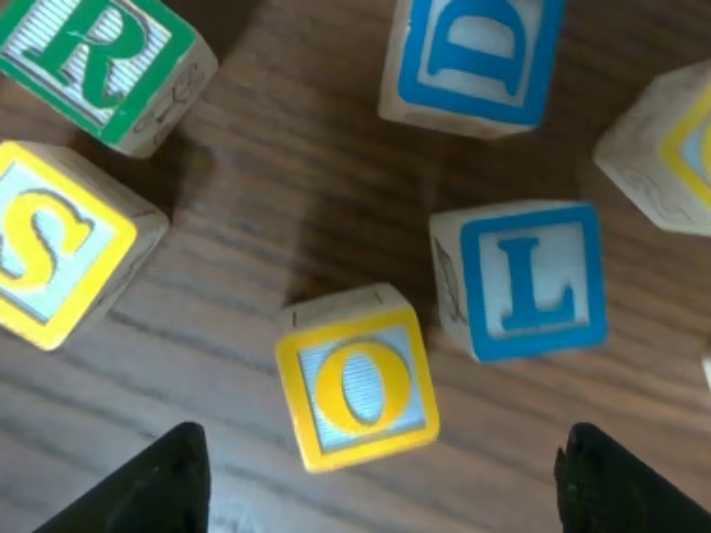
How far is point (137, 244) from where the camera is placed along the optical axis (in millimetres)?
124

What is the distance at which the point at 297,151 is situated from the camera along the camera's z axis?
0.147 m

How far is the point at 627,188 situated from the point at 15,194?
13.7 centimetres

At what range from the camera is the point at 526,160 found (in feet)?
0.501

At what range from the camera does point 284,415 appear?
156 mm

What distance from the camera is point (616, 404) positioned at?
0.537 ft

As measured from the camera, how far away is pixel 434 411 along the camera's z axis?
12.7 cm

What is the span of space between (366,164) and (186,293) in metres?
0.054

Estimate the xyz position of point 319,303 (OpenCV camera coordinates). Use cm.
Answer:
(-0.8, 0.9, 14.7)

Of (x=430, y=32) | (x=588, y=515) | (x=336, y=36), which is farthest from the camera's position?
(x=336, y=36)

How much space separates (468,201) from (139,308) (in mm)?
85

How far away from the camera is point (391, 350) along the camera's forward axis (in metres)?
0.124

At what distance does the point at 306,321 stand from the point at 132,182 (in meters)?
0.055

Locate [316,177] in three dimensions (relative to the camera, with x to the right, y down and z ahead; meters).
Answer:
(-0.009, -0.022, 0.148)

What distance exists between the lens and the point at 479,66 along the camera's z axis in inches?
4.66

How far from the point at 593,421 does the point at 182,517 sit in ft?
0.381

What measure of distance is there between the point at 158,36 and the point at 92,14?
0.012 m

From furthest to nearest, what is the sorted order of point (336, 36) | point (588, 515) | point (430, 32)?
point (336, 36), point (430, 32), point (588, 515)

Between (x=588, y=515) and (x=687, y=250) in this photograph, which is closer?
(x=588, y=515)

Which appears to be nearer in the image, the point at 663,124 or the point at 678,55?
the point at 663,124

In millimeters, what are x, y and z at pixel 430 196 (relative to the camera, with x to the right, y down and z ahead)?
(19, -18, 152)

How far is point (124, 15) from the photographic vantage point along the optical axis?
0.112m

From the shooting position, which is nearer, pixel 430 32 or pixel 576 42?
pixel 430 32
